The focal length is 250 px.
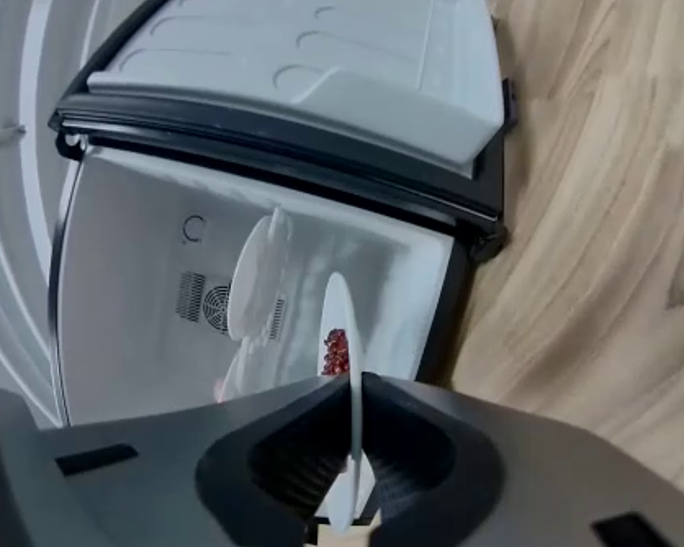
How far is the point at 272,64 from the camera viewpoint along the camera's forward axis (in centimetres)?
17.3

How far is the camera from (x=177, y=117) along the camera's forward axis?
0.491 ft

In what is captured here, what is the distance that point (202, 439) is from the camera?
57 millimetres

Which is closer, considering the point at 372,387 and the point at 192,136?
the point at 372,387

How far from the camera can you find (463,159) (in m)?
0.17

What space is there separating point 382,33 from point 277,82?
0.437 ft

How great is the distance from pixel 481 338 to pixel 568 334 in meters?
0.10

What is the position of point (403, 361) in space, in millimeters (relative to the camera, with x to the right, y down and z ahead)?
(67, 98, 262)

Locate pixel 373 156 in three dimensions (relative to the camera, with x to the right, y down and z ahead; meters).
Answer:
(0.023, -0.085, 0.166)

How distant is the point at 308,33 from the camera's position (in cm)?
18.2

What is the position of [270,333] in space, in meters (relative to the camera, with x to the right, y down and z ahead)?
(-0.128, 0.108, 0.435)

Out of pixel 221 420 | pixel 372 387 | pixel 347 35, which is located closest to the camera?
pixel 221 420

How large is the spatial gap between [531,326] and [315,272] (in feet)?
1.08

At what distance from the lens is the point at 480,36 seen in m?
0.16

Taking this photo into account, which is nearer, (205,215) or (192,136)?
(192,136)

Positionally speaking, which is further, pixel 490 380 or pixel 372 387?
pixel 490 380

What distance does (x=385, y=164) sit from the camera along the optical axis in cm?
16.7

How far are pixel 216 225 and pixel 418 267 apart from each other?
33.9cm

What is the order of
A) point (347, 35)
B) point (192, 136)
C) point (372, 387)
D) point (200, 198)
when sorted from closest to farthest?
point (372, 387) < point (192, 136) < point (347, 35) < point (200, 198)

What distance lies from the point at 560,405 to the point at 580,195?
0.15m

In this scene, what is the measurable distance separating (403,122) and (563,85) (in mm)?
176

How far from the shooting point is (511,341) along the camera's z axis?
0.592 feet

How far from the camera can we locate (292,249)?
41.8 cm
